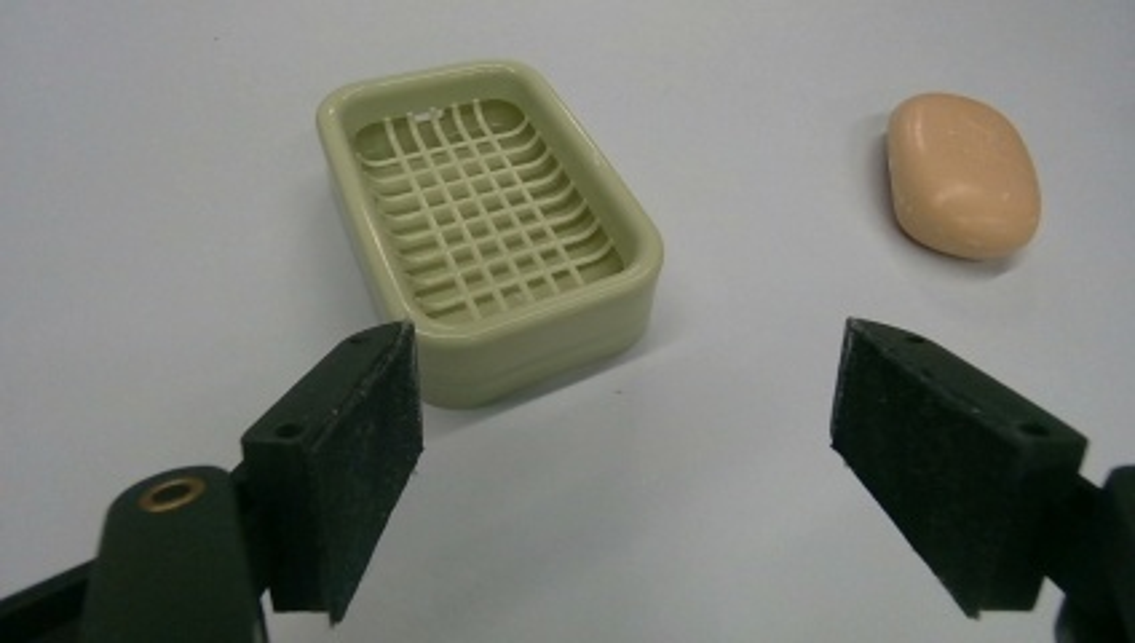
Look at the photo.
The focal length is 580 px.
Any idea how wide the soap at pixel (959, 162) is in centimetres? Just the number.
5.4
